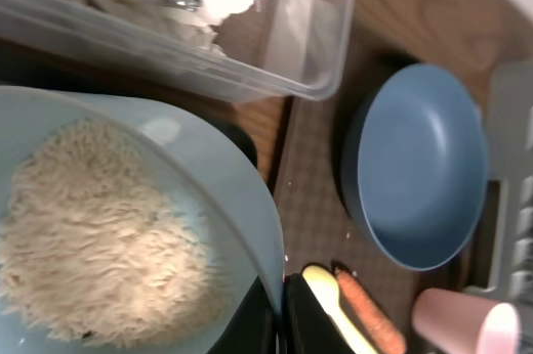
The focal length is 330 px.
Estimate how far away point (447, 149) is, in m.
0.39
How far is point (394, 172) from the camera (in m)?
0.37
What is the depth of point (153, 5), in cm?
20.2
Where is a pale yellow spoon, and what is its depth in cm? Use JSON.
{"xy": [322, 282], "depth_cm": 31.2}
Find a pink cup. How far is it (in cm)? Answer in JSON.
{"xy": [468, 324], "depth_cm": 32.9}
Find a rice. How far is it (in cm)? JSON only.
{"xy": [106, 274], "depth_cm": 12.3}
